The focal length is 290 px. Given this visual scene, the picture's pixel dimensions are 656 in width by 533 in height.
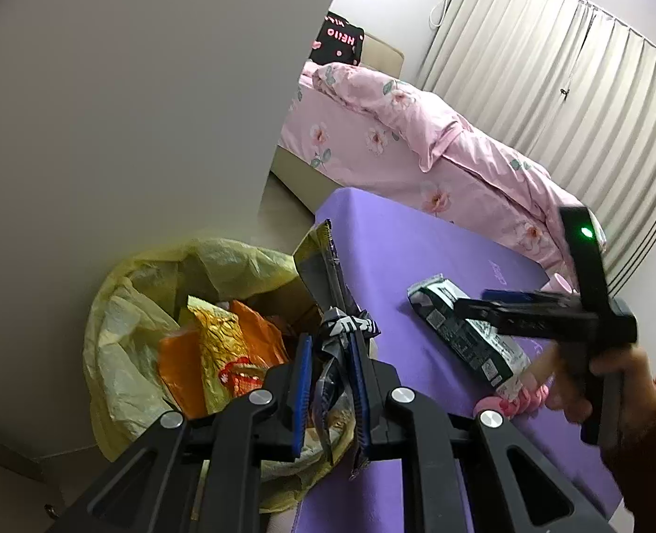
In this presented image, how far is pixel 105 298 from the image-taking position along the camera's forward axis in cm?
18.5

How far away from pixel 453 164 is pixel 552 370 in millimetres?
730

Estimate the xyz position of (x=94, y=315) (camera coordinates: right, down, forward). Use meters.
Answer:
(-0.188, 0.037, 0.174)

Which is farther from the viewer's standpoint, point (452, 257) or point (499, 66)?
point (499, 66)

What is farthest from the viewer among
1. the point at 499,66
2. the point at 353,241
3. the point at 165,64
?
the point at 499,66

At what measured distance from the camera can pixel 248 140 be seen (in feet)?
0.720

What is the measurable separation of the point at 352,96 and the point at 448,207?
21.29 inches

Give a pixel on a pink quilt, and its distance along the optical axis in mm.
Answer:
(426, 152), 743 mm

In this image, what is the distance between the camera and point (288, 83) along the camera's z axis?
200 millimetres

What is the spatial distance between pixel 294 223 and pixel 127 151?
1132mm

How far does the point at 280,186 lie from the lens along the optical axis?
146.3 cm

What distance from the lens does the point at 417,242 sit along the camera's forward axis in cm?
42.9

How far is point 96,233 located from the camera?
17.5cm

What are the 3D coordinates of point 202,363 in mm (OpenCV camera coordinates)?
(-104, 79, 214)

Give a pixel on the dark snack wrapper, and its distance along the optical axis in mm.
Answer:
[332,349], 114 mm

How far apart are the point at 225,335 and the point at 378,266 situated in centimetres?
19.9

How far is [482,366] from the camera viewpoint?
0.242 metres

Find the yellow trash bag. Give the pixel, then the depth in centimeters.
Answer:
(145, 312), 20.6 centimeters

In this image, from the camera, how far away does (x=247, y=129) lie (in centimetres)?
21.1

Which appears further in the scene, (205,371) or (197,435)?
(205,371)
